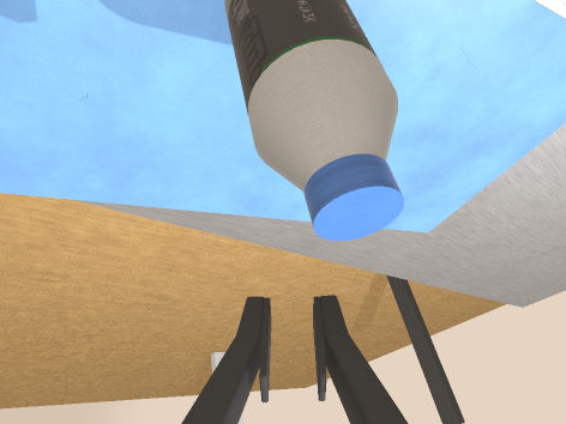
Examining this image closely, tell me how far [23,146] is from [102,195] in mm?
62

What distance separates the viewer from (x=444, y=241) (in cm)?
47.8

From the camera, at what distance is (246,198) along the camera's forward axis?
323 mm

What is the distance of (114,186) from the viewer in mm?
281

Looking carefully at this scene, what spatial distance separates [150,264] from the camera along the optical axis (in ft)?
6.320

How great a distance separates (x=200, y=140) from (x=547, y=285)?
2.600 ft

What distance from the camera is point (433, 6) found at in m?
0.213

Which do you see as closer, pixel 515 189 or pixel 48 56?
pixel 48 56

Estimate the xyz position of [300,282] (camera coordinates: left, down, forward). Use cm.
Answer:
(-11.4, 46.0, 248.4)

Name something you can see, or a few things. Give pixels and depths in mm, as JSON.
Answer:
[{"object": "bottle", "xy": [318, 104], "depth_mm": 121}]

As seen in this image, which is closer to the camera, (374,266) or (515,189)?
(515,189)

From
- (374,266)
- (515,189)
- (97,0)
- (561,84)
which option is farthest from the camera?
(374,266)

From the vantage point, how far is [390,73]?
24.5 centimetres

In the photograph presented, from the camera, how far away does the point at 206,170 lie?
28.6 centimetres

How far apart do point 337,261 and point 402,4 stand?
31.1cm

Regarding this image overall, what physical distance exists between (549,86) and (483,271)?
39.2 centimetres

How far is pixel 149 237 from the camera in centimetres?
173.6

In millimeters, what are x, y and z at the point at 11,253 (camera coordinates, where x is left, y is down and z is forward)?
(1149, 176, 1631)
